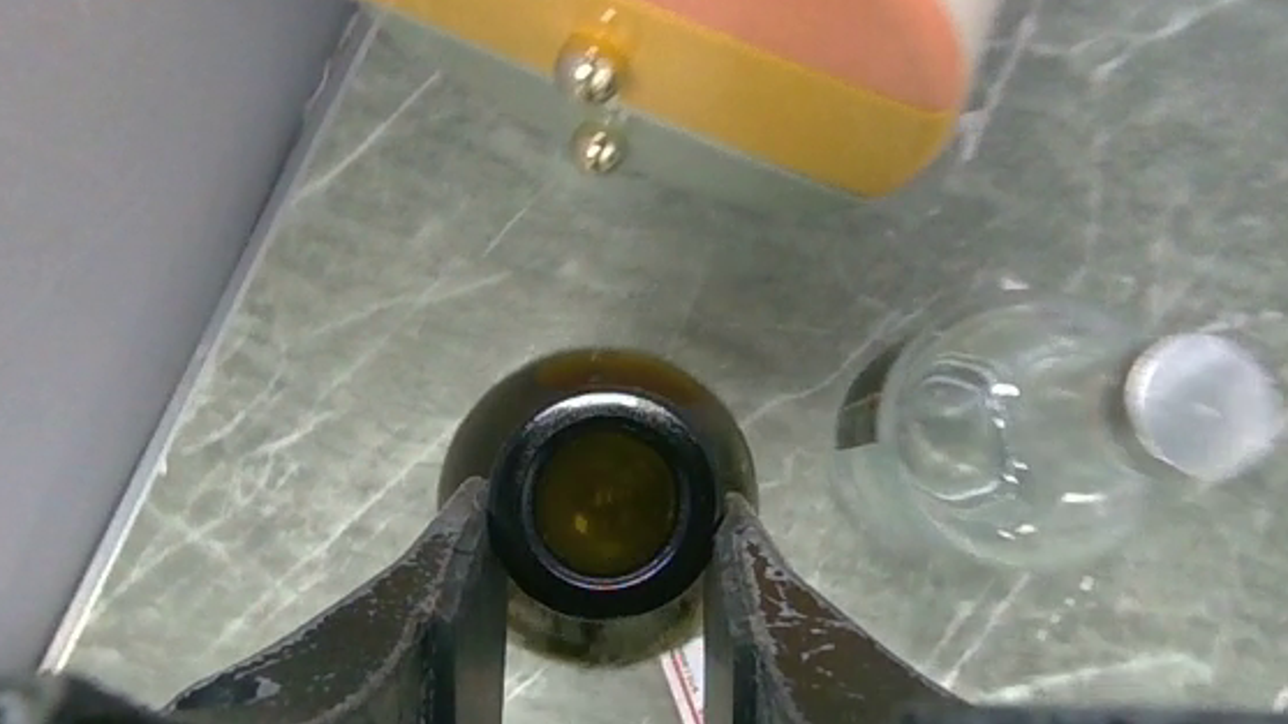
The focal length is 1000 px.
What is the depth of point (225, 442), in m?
0.452
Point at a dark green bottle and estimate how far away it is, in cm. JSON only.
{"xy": [600, 440], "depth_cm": 14.4}
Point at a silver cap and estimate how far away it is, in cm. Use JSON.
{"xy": [1205, 405], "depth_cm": 22.0}
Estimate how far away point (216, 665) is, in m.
0.442
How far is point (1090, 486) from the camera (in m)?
0.295
